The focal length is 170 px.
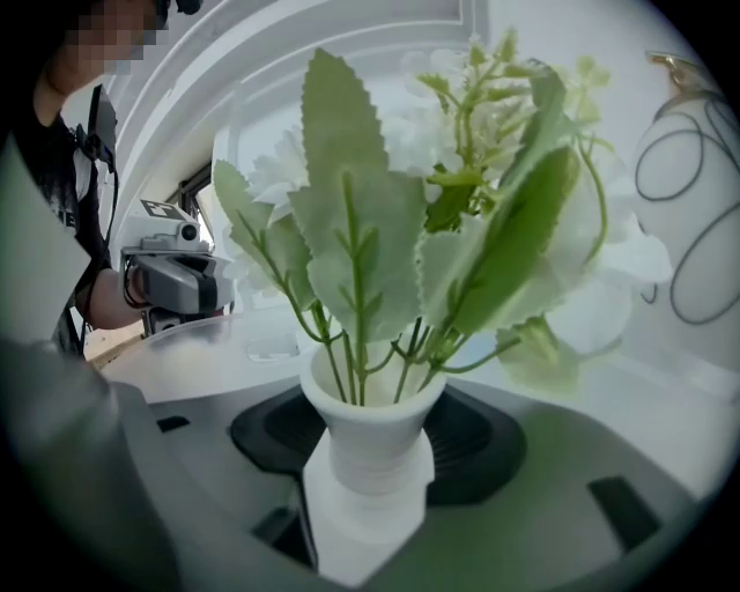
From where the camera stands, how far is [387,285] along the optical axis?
59 millimetres

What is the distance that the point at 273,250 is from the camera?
64 millimetres

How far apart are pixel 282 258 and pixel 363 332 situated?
4.5cm

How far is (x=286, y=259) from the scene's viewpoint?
0.07m

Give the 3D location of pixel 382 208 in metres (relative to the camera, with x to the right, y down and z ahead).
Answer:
(0.002, -0.024, 0.047)

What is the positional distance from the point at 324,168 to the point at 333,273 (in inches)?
1.31

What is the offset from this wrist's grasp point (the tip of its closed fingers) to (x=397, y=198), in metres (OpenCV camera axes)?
(0.013, -0.079, -0.062)

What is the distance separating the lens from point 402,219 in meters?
0.05

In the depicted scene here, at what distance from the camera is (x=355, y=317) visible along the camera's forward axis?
67mm

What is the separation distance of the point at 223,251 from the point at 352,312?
2.488 ft

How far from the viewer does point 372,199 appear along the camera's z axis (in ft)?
0.15

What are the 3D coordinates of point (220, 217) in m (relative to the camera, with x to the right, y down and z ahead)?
(-0.591, -0.287, 0.510)

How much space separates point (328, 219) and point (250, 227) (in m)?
0.04

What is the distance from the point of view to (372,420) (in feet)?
0.20

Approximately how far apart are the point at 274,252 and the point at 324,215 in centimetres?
3.1

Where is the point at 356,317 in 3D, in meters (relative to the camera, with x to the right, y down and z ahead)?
(-0.007, 0.010, 0.066)

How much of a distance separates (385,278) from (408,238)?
1.5 cm

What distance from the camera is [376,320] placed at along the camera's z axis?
0.07 metres

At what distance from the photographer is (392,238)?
0.05 meters

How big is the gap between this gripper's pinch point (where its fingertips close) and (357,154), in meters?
0.11
